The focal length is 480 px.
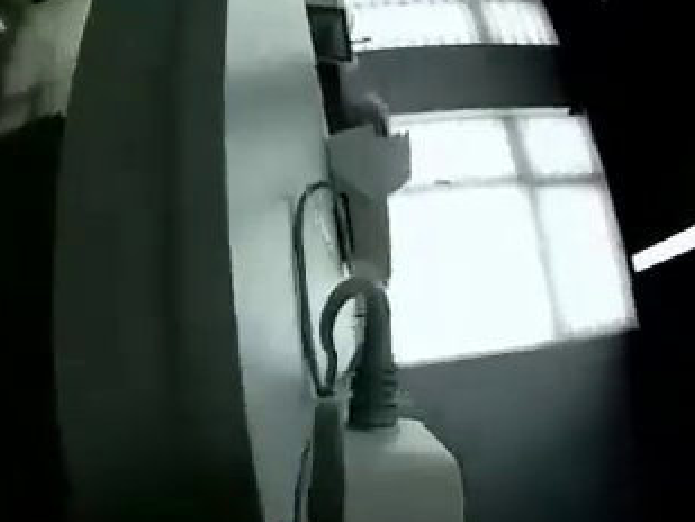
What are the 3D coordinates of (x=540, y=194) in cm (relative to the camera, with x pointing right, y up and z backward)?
(125.9, 45.9, -291.1)

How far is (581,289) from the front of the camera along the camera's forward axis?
274.0 centimetres

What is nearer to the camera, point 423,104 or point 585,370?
point 585,370

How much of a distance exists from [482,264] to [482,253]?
7.1 cm

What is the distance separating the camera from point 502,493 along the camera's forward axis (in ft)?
8.001

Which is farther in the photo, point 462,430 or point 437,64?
point 437,64

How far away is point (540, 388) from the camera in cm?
259.5

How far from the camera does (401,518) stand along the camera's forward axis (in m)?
0.074

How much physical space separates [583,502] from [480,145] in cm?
242.6

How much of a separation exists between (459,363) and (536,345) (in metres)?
0.495

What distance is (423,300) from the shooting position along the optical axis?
274.6 cm

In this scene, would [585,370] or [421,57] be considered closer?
[585,370]

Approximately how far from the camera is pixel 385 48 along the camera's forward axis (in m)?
3.200

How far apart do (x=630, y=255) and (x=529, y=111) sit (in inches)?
48.05

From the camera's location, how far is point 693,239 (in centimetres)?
192.8

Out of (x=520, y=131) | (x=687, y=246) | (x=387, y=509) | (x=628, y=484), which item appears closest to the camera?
(x=387, y=509)

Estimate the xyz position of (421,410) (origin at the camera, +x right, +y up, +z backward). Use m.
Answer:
(0.422, -0.847, -2.576)

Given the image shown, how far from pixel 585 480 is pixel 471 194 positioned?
1963 millimetres

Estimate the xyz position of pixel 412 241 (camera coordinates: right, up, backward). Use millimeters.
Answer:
(393, 118, -2843)

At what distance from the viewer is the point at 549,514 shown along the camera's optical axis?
7.866ft

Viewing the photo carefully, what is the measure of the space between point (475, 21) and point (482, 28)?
8.6cm

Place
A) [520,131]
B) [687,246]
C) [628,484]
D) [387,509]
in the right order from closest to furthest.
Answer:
[387,509]
[687,246]
[628,484]
[520,131]

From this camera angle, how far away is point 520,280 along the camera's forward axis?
276.4 centimetres
